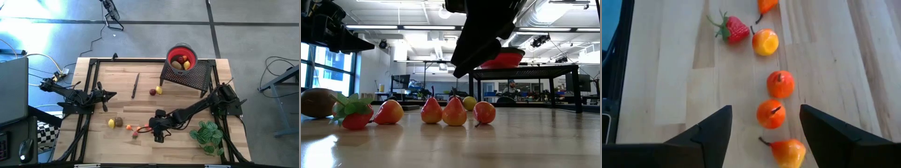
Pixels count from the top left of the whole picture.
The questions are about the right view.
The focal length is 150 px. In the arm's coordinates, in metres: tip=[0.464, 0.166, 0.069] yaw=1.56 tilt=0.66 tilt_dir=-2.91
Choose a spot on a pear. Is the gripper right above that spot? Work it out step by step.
Pear: pixel (789, 150)
Spot straight below the gripper: (773, 114)
Gap right in the image ≈ 0.014 m
Gap up in the image ≈ -0.033 m
Image right, in the arm's axes = (cos(yaw), sin(yaw)) = (cos(1.56), sin(1.56)) = (0.011, 1.000)
Image up, in the arm's axes = (-sin(yaw), cos(yaw)) = (-1.000, 0.011)
Move = gap right × image right + gap up × image up = 0.014 × (0.011, 1.000) + (-0.033) × (-1.000, 0.011) = (0.033, 0.014) m
Target = tip + move = (0.464, 0.166) + (0.033, 0.014) = (0.497, 0.180) m
Length of the move = √(0.033² + 0.014²) = 0.036 m
Lined up (within 0.02 m)? 0.036 ≥ 0.02, so no
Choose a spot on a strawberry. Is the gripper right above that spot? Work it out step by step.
Strawberry: pixel (735, 28)
Spot straight below the gripper: (773, 114)
Gap right in the image ≈ -0.041 m
Gap up in the image ≈ 0.101 m
Image right, in the arm's axes = (cos(yaw), sin(yaw)) = (cos(1.56), sin(1.56)) = (0.011, 1.000)
Image up, in the arm's axes = (-sin(yaw), cos(yaw)) = (-1.000, 0.011)
Move = gap right × image right + gap up × image up = -0.041 × (0.011, 1.000) + 0.101 × (-1.000, 0.011) = (-0.101, -0.040) m
Target = tip + move = (0.464, 0.166) + (-0.101, -0.040) = (0.363, 0.126) m
Length of the move = √((-0.101)² + (-0.040)²) = 0.109 m
Lined up (within 0.02 m)? 0.109 ≥ 0.02, so no
